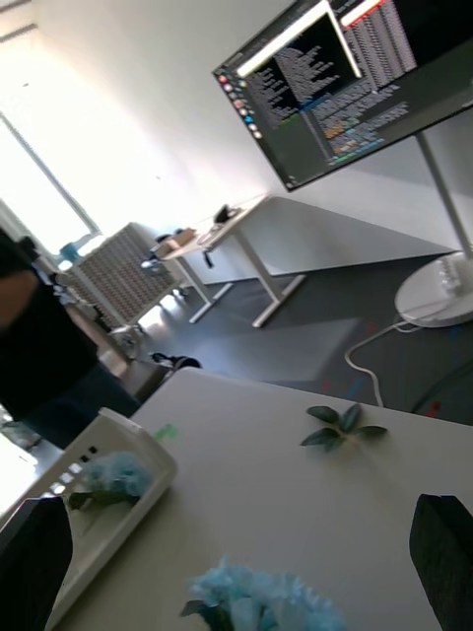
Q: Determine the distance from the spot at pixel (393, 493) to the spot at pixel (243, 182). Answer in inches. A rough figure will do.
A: Just about 104 inches.
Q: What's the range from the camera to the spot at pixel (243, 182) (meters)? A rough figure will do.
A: Somewhere near 2.81 meters.
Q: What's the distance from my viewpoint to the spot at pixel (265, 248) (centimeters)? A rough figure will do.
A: Roughly 319 centimeters.
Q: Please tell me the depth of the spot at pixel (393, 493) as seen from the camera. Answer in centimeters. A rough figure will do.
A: 46 centimeters from the camera.
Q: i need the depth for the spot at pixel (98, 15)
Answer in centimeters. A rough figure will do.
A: About 262 centimeters from the camera.
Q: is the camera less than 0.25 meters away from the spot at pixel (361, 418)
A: No
